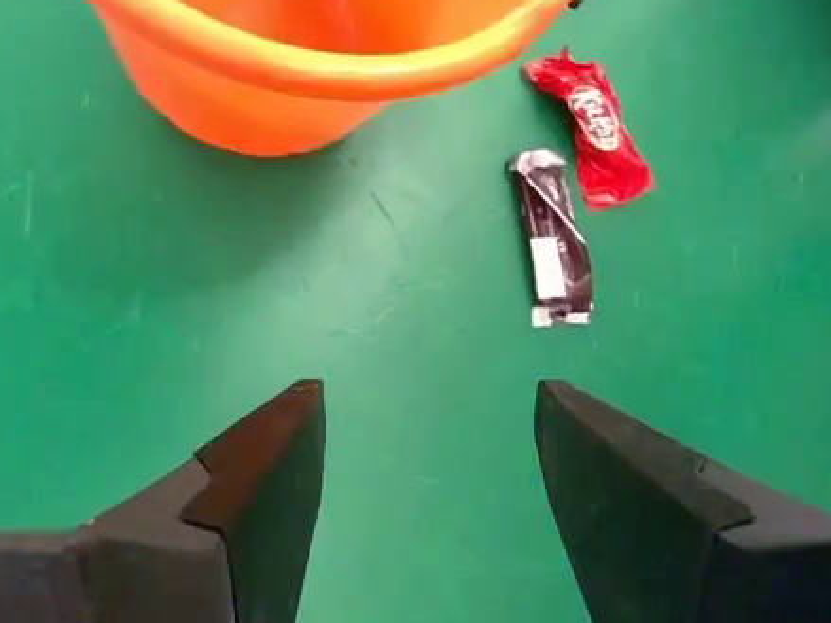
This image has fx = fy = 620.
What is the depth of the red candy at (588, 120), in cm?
31.6
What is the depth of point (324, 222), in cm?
27.4
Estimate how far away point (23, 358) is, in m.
0.230
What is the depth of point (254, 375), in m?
0.256
